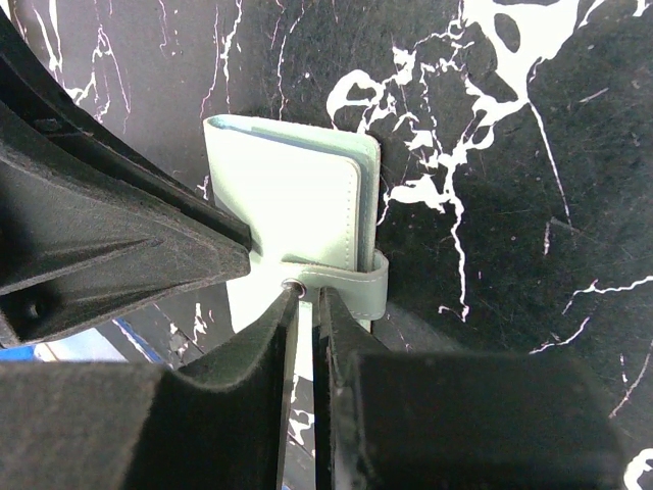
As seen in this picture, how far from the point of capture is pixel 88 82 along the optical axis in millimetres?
222

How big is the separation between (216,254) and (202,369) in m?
0.075

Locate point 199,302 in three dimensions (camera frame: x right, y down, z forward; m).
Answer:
(-0.080, 0.034, 0.251)

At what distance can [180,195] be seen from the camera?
0.150 metres

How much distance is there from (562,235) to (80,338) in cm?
52.5

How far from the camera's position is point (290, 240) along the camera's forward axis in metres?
0.150

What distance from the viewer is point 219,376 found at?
0.072 metres

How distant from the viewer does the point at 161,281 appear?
14.6 centimetres

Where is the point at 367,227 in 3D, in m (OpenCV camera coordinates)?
(0.014, -0.008, 0.140)

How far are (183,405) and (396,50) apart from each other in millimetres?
111

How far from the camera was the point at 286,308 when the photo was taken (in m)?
0.123

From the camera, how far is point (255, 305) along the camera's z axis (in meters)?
0.180

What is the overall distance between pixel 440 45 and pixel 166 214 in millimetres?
97

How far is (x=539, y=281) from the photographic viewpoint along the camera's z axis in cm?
11.7

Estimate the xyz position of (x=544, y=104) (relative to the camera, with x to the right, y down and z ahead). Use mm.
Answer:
(54, -36, 99)

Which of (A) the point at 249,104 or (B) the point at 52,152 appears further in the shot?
(A) the point at 249,104

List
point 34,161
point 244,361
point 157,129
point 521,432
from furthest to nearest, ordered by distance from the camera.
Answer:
point 157,129 > point 34,161 > point 244,361 > point 521,432

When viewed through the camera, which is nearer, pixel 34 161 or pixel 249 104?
pixel 34 161

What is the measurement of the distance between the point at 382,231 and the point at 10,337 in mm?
125

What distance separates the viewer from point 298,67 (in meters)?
0.137

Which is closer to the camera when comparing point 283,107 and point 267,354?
point 267,354

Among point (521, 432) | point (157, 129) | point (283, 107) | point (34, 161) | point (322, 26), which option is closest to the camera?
point (521, 432)

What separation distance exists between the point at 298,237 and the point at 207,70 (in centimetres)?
8.0
